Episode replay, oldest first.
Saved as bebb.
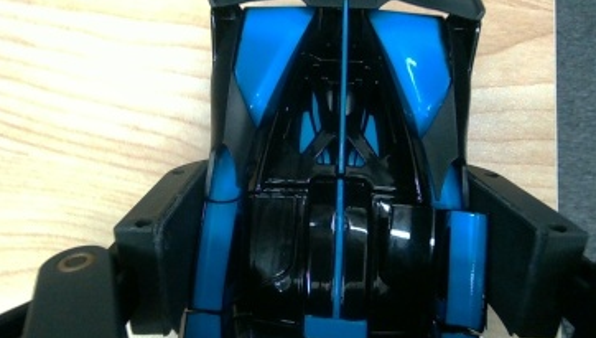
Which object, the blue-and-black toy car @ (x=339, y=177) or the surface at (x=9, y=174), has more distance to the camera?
the surface at (x=9, y=174)
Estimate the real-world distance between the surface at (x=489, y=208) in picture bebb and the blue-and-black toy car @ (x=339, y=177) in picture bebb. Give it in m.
0.033 m
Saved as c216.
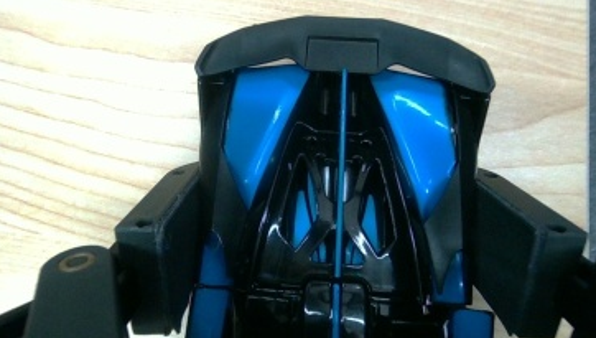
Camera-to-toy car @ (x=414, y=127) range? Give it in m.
0.077 m
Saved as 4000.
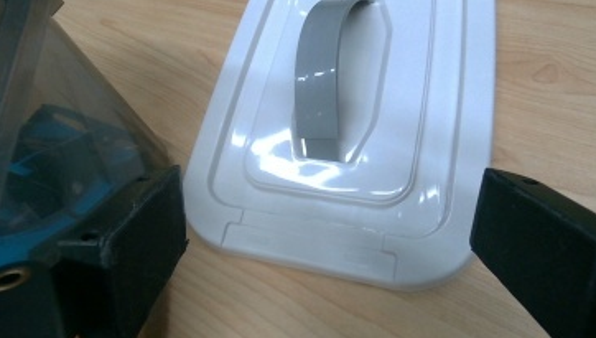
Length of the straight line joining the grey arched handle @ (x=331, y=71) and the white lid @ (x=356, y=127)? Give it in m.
0.040 m
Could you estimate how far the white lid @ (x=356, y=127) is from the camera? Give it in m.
0.210 m
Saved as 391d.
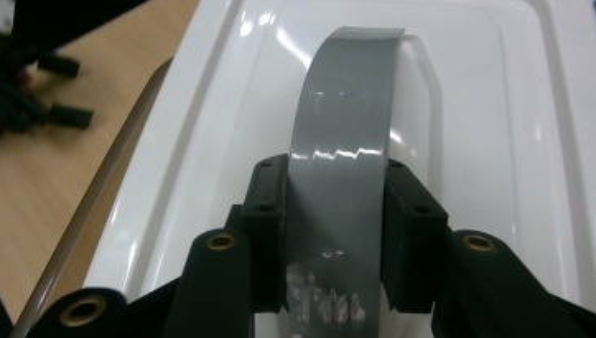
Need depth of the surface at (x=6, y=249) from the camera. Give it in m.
0.313 m
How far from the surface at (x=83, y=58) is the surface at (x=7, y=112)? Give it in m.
0.163 m
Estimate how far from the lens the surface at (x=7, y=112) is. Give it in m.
0.319 m
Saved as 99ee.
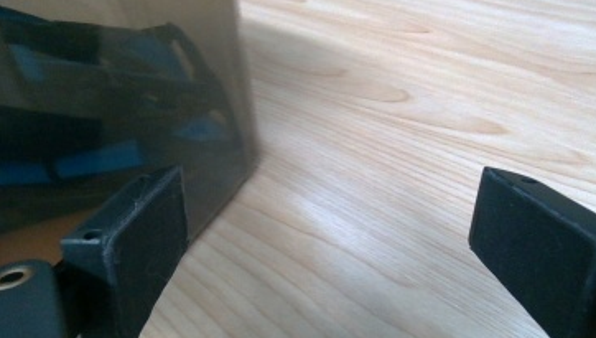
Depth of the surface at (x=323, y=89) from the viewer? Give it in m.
0.210 m
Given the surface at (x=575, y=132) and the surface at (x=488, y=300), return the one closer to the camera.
the surface at (x=488, y=300)
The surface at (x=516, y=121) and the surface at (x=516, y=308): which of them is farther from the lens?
the surface at (x=516, y=121)
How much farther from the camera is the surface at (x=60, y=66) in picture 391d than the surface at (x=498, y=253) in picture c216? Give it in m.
0.343 m
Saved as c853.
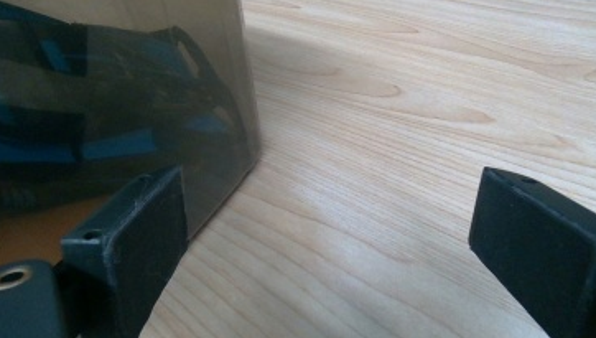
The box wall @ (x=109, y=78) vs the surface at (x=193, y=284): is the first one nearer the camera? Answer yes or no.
yes
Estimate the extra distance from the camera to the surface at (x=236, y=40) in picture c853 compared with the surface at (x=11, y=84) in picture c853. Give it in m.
0.065 m
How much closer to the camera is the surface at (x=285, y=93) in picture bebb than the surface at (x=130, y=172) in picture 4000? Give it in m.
0.114 m
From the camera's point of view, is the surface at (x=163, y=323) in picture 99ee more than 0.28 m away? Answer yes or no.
no
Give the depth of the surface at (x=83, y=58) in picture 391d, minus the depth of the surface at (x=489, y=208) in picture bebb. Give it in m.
0.377 m
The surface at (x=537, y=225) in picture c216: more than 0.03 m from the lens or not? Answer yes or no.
yes
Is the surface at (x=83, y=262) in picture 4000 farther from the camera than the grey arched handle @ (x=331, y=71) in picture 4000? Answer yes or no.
no
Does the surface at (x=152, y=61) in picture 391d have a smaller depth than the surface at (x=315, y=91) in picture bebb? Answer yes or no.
no
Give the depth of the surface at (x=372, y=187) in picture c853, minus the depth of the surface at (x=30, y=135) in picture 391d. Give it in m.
-0.215 m
